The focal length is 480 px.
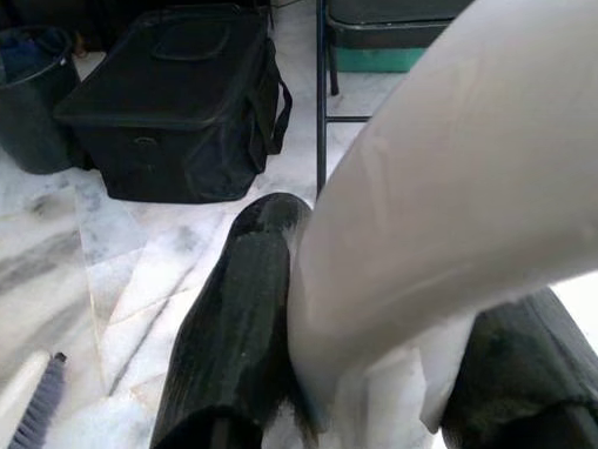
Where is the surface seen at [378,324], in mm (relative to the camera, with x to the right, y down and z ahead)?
(12, 15, 70)

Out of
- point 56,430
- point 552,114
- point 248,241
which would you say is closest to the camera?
point 552,114

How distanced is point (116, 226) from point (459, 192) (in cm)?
100.6

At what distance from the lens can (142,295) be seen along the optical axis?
34.46 inches

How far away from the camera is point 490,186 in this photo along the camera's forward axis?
2.33 inches

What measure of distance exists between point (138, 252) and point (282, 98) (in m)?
0.503

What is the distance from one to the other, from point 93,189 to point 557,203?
1126 mm

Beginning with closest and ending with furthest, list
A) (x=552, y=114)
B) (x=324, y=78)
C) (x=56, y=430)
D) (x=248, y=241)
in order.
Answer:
(x=552, y=114) → (x=248, y=241) → (x=56, y=430) → (x=324, y=78)

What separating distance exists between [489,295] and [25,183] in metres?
1.234

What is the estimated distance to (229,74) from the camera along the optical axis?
91.4cm

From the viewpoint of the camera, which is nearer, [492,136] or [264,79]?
[492,136]

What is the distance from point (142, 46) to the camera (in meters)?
1.029

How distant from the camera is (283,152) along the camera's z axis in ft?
3.530

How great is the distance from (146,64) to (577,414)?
1042 millimetres

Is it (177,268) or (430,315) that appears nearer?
(430,315)

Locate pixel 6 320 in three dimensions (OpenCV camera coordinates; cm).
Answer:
(-54.5, 17.8, 87.3)

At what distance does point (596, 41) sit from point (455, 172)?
0.86 inches

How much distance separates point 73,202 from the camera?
1040 mm

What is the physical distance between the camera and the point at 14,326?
0.863 meters

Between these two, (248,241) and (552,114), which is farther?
(248,241)

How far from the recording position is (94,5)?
1.037m

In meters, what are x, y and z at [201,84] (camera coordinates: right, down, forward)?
(-0.190, -0.273, 0.899)

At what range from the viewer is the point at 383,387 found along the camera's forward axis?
0.070 metres
